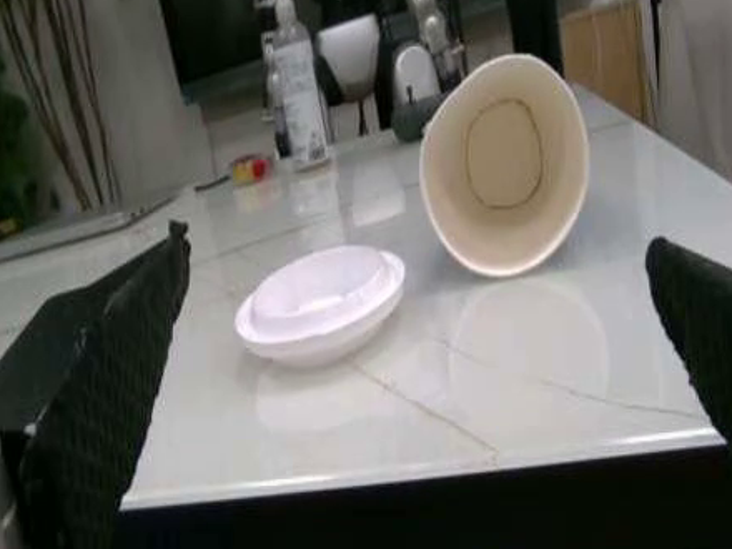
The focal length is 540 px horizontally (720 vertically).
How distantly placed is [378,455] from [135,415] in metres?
0.116

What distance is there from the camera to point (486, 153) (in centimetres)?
36.0

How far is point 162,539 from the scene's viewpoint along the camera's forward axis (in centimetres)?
22.1

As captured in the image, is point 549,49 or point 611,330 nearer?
point 611,330

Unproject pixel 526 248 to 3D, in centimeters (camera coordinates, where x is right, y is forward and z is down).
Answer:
(9.1, 30.5, -1.1)

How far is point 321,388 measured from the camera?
248 millimetres

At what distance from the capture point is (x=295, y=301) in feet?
1.046

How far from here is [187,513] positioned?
0.696ft

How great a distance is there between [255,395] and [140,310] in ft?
0.546

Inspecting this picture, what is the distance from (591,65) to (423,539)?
210.6 centimetres

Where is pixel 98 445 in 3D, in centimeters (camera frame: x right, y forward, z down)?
(-4.1, 8.4, 2.0)

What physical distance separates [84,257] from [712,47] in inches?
63.86

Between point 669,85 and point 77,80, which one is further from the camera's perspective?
point 77,80

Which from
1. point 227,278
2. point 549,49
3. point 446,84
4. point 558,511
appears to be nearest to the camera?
point 558,511

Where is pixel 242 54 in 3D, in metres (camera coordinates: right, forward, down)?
(-0.566, 2.428, -0.759)

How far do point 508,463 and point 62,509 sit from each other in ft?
0.455

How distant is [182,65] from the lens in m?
2.490

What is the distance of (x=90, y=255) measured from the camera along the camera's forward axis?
2.192 feet

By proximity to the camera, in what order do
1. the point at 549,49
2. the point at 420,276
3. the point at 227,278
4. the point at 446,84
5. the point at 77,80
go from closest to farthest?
the point at 420,276, the point at 227,278, the point at 549,49, the point at 446,84, the point at 77,80

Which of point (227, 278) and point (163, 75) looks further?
point (163, 75)

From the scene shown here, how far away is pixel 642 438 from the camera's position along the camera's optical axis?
0.169 meters

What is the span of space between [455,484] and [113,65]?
9.748ft

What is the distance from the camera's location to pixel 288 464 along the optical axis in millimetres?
208
